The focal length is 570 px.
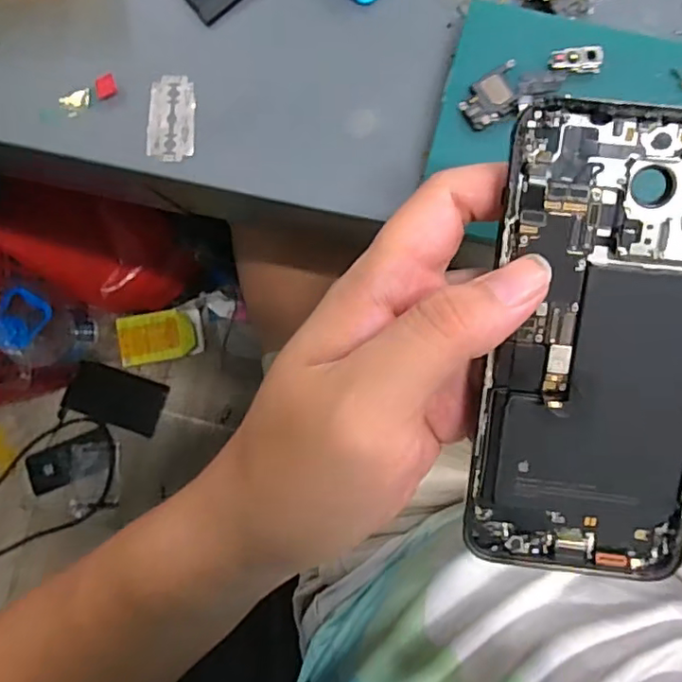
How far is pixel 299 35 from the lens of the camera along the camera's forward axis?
0.267m

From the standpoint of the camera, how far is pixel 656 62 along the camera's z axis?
0.228 meters

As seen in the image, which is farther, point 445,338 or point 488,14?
point 488,14

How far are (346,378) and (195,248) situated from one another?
2.092ft

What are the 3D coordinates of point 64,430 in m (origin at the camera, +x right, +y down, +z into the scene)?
(-0.456, 0.143, 1.060)

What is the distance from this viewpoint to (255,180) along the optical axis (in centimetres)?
26.6

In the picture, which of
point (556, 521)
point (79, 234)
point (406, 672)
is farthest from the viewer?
point (79, 234)

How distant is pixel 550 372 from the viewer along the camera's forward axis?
185mm

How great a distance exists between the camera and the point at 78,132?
280 millimetres

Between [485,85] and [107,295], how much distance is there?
0.782m

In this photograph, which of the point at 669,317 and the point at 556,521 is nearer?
the point at 669,317

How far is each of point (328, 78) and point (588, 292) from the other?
168mm

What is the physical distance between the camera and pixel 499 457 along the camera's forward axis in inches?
7.82

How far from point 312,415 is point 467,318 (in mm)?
50

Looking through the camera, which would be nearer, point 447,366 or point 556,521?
point 447,366

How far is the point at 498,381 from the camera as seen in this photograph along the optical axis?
0.624 ft

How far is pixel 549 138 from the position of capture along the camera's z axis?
16.4cm

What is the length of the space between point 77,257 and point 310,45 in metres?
0.695

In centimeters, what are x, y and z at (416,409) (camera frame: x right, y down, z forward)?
(2.1, 1.8, 15.8)

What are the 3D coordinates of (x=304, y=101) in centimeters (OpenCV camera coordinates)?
(-1.7, -11.5, 26.7)

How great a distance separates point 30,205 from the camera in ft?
2.605

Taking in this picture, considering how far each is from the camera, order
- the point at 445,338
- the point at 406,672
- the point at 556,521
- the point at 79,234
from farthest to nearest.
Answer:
the point at 79,234 → the point at 406,672 → the point at 556,521 → the point at 445,338

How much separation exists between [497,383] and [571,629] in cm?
20.1
